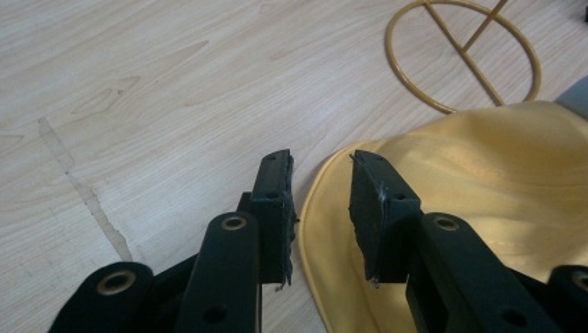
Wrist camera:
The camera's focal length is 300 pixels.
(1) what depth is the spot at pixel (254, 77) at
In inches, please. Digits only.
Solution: 10.9
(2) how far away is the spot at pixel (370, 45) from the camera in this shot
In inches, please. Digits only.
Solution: 12.0
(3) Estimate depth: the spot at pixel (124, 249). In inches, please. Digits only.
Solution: 8.3
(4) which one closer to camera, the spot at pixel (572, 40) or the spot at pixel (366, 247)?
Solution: spot at pixel (366, 247)
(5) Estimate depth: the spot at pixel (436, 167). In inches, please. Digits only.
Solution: 6.5
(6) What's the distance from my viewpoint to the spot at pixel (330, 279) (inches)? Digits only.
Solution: 7.6
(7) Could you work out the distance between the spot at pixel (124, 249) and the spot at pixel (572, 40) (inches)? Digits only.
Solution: 19.0
